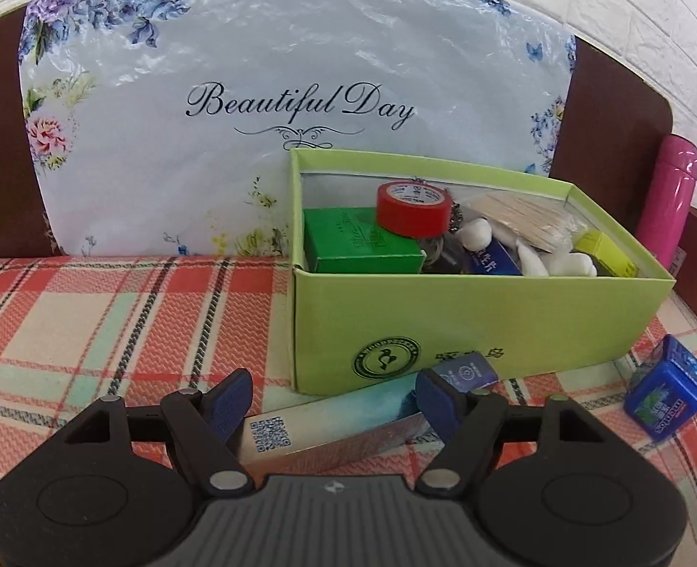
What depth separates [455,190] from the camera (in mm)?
296

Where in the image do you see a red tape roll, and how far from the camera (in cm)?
(412, 208), 19.9 cm

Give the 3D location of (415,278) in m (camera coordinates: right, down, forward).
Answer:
(0.028, -0.002, 0.149)

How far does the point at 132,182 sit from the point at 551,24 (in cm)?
39.2

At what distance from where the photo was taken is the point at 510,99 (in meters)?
0.258

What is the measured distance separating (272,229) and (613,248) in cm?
28.0

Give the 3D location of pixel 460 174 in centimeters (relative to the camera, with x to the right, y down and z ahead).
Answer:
(9.6, -9.3, 28.8)

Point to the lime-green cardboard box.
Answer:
[460,328]

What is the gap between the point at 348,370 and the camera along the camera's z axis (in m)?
0.183

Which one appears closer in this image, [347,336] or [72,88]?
[347,336]

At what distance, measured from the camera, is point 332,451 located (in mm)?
134

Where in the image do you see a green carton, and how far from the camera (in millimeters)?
[358,243], 200 millimeters

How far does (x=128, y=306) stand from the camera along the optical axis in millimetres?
230

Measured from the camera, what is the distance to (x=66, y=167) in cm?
22.6

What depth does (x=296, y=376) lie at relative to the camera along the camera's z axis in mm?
184

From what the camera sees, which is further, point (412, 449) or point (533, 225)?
point (533, 225)

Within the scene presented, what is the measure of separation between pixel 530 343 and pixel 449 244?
0.260 feet

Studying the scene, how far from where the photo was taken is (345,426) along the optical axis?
132 millimetres

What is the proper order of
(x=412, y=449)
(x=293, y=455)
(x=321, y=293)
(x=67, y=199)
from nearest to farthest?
(x=293, y=455), (x=321, y=293), (x=412, y=449), (x=67, y=199)

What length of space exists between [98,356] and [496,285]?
0.778ft
